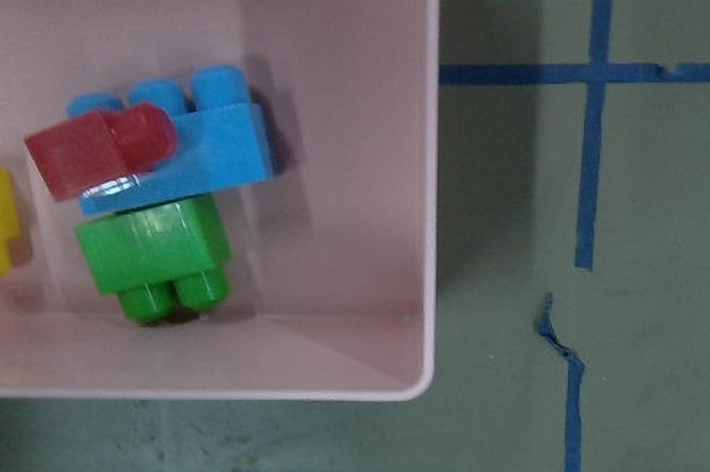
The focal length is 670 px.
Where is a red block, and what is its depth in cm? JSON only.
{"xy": [97, 148], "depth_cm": 30.7}
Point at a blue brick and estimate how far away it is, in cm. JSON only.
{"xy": [223, 154], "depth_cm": 32.9}
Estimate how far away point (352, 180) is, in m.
0.364
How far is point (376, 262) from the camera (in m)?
0.375
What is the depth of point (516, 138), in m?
0.358
